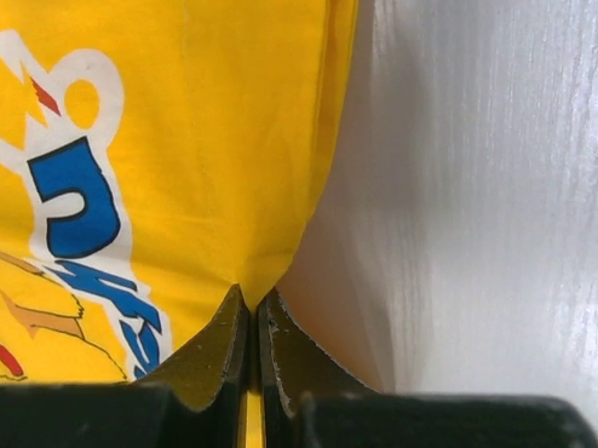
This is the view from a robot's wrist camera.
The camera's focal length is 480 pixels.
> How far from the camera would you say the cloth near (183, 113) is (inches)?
6.0 inches
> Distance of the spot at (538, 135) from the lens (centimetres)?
12.5 centimetres
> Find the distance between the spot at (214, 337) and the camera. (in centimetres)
9.7 centimetres
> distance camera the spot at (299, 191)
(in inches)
5.8 inches
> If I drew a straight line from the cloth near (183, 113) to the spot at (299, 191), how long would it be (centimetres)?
4.6 centimetres
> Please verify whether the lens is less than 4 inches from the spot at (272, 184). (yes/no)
no
